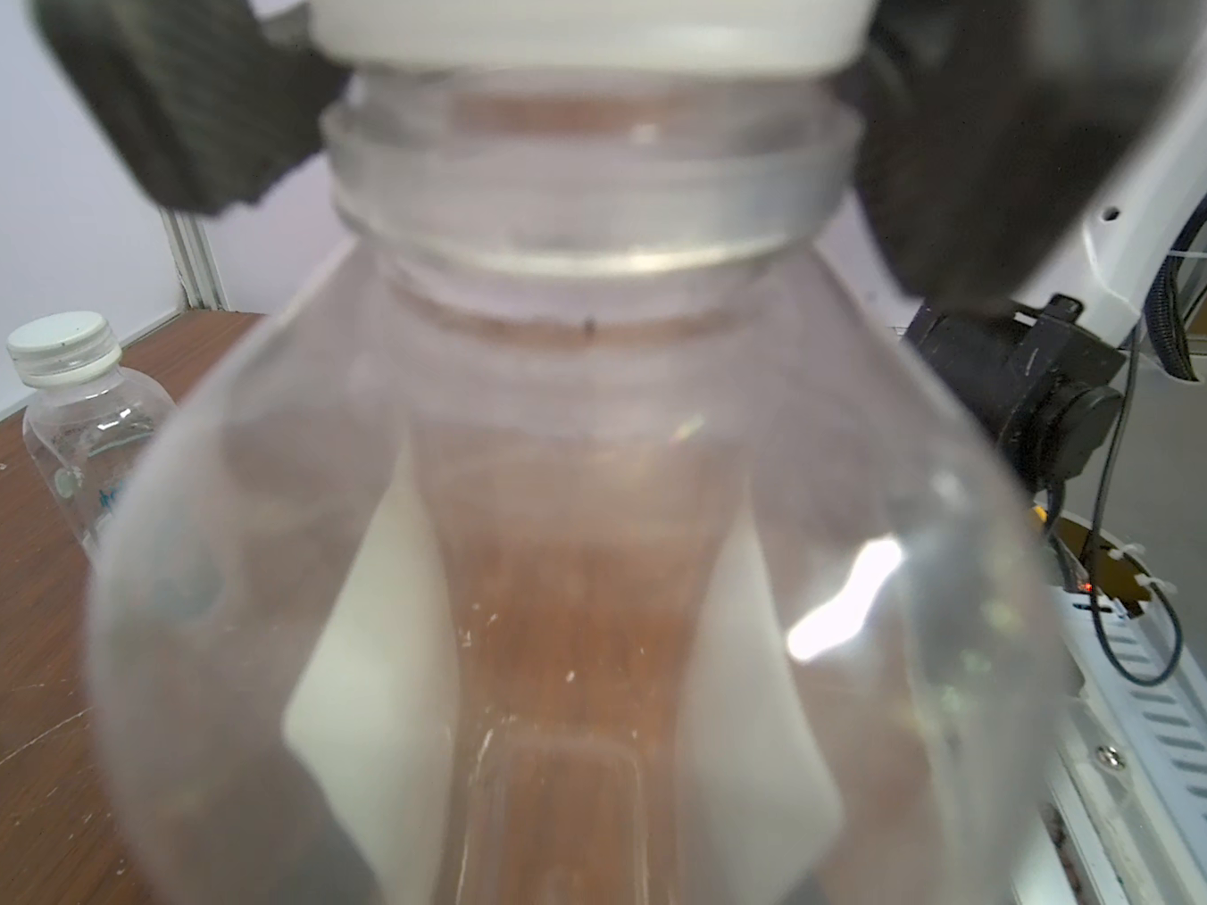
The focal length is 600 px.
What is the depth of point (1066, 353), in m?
0.27
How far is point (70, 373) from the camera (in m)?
0.26
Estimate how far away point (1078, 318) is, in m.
0.27
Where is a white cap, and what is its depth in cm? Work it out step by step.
Location: (64, 349)
Edges: (56, 314), (73, 384)
Apparent span = √((73 - 56)² + (384 - 314)²) = 72 px
Real span ≈ 3.3 cm
Distance from the camera = focal length · real span / apparent span = 600 · 3.3 / 72 = 27.5 cm
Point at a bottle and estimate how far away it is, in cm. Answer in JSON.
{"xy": [100, 408], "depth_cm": 27.5}
